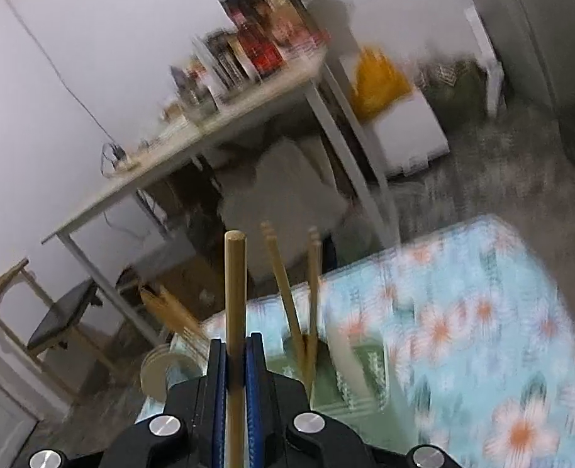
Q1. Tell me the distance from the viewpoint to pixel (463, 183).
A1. Depth: 4.9 feet.

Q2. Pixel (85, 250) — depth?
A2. Roughly 6.6 feet from the viewpoint.

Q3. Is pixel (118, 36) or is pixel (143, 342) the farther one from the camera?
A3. The farther one is pixel (118, 36).

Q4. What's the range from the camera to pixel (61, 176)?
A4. The depth is 6.7 feet.

